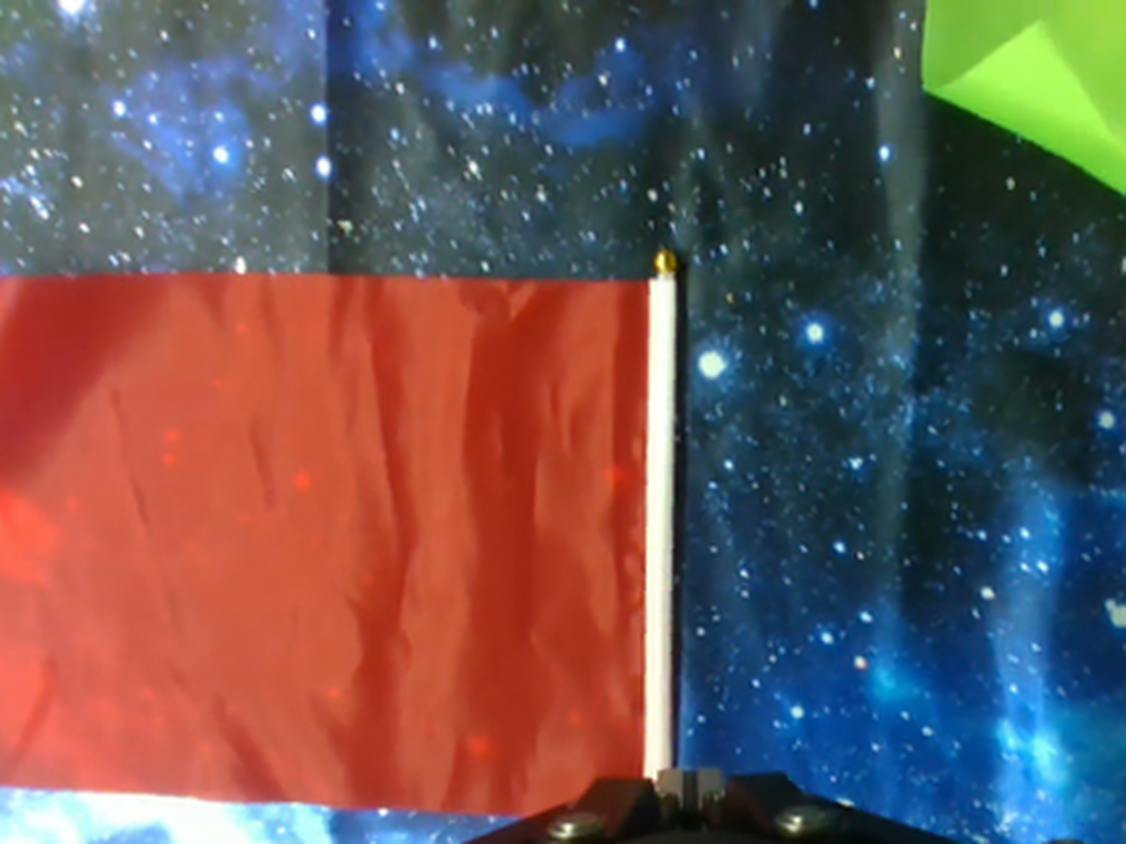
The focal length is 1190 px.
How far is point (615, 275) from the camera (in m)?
0.423
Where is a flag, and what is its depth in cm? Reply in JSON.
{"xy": [286, 497], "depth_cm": 44.4}
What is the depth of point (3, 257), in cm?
44.5
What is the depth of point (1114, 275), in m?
0.407
